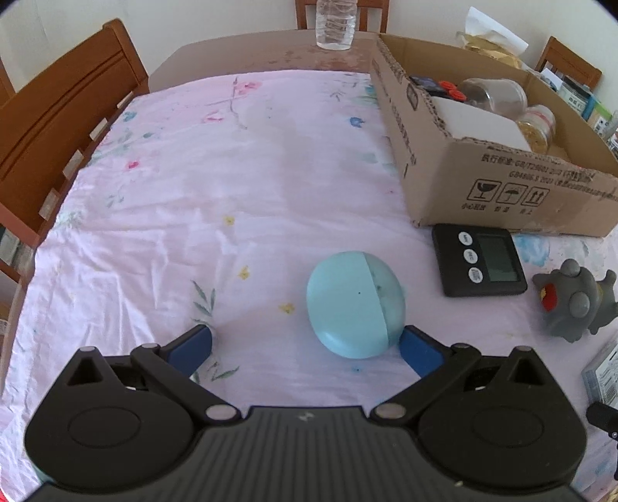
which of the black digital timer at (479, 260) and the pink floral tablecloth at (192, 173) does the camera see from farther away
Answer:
Between the black digital timer at (479, 260) and the pink floral tablecloth at (192, 173), the object deeper in the scene is the pink floral tablecloth.
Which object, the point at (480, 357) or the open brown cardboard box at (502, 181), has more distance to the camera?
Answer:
In terms of distance to the camera, between the point at (480, 357) and the open brown cardboard box at (502, 181) the larger belongs to the open brown cardboard box at (502, 181).
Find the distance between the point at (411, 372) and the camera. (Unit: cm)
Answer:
The point at (411, 372) sits 13.9 cm from the camera.
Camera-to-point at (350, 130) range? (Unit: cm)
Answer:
In this image, the depth of the point at (350, 130) is roughly 24.5 cm.
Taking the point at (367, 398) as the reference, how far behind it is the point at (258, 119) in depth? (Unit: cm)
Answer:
The camera's distance to the point at (258, 119) is greater than its distance to the point at (367, 398) by 12.1 cm.
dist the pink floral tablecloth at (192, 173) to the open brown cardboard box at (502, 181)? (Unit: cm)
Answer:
As the crow flies, the pink floral tablecloth at (192, 173) to the open brown cardboard box at (502, 181) is 22.4 cm.
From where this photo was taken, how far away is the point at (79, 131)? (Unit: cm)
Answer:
The point at (79, 131) lies at roughly 30.1 cm from the camera.
